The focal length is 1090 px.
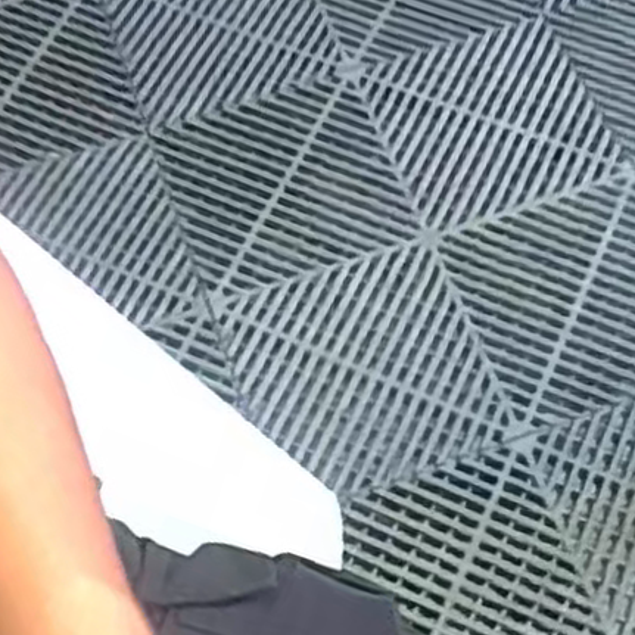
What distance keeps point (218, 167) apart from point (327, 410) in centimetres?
25.6

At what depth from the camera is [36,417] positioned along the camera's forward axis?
378 mm

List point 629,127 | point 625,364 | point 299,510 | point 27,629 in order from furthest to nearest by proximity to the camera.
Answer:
point 629,127 → point 625,364 → point 299,510 → point 27,629

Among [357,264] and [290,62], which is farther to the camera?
[290,62]

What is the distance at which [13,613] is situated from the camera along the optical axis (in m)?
0.334

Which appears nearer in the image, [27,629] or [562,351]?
[27,629]

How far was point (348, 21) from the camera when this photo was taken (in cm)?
105.7

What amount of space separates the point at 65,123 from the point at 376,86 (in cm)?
28.8

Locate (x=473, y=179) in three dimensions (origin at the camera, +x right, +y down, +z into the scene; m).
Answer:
(0.138, -0.121, 0.968)

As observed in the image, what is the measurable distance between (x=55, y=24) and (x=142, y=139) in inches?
6.85

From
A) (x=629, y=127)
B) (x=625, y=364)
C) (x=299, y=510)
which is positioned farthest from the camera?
(x=629, y=127)

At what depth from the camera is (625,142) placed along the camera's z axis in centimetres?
97.5

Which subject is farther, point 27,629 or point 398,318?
point 398,318

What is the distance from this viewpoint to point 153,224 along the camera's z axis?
3.116ft

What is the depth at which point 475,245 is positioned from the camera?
37.06 inches

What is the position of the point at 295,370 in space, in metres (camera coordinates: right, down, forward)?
(-0.018, 0.044, 0.889)

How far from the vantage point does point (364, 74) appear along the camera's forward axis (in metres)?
1.028

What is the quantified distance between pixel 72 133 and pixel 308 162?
0.216 meters

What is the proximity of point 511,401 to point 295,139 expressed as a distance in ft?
1.046

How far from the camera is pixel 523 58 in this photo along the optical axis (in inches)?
40.46

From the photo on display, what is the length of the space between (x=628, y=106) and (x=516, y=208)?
15.0 centimetres

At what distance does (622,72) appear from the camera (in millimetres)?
1017

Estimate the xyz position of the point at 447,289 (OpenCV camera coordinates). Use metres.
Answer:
(0.109, -0.023, 0.919)
